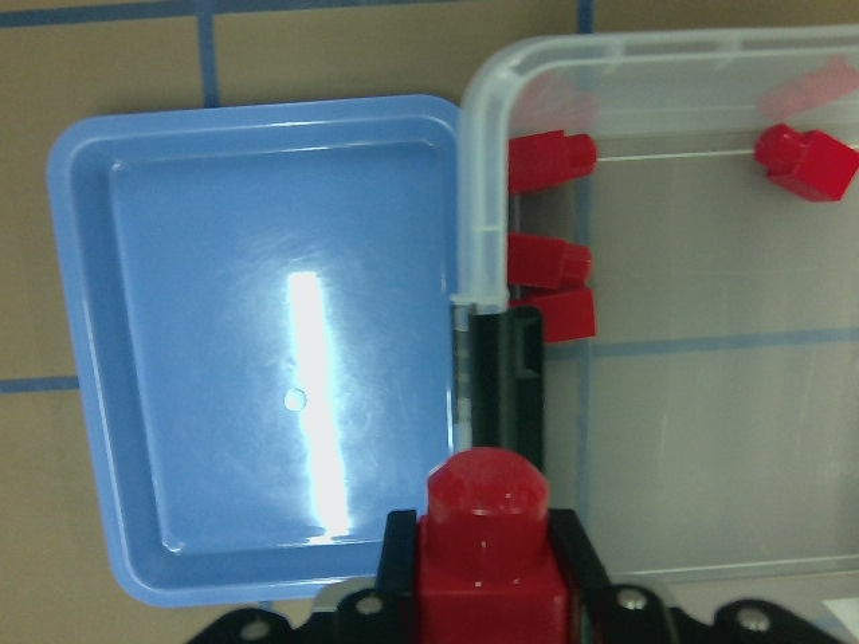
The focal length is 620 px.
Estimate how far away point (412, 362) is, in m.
0.43
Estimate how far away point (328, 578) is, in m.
0.43
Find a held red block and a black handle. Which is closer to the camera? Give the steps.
Held red block: at (486, 530), depth ≈ 12.4 cm
Black handle: at (510, 389), depth ≈ 25.7 cm
Comparison: 12.4 < 25.7
Closer: held red block
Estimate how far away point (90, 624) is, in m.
0.47
